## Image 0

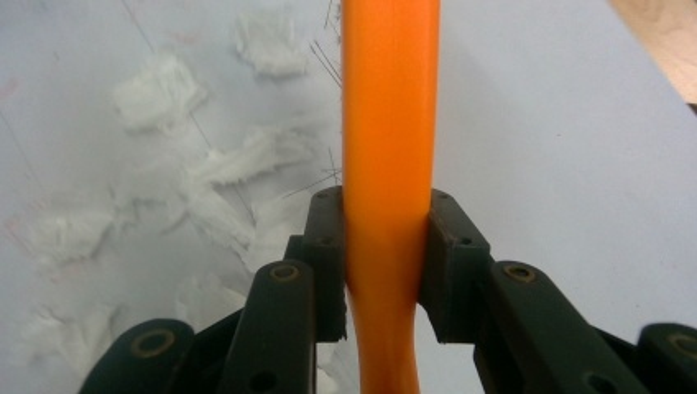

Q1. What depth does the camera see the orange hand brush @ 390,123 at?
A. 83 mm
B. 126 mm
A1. A

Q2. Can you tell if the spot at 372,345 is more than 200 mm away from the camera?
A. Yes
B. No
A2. B

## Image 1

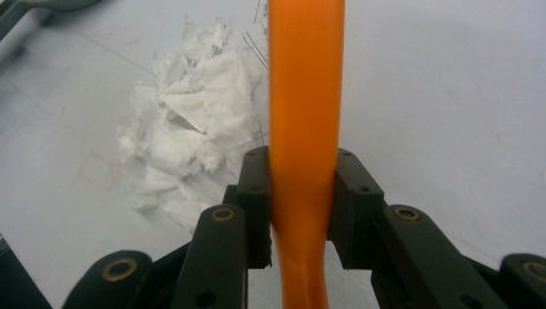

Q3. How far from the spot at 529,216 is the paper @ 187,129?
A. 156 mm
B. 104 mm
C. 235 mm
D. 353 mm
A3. C

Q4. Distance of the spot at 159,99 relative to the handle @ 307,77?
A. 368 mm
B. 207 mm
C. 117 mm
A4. B

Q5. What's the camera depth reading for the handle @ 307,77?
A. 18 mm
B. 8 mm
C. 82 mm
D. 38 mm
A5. C

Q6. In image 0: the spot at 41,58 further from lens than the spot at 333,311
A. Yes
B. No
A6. A

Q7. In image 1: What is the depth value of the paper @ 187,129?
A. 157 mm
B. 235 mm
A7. B

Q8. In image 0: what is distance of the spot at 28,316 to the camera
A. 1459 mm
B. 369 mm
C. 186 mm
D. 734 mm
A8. C

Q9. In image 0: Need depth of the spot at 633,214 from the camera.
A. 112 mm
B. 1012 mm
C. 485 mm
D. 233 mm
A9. D

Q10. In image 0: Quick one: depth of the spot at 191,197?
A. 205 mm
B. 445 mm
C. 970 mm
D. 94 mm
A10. A

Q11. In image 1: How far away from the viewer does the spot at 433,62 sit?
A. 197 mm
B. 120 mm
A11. A

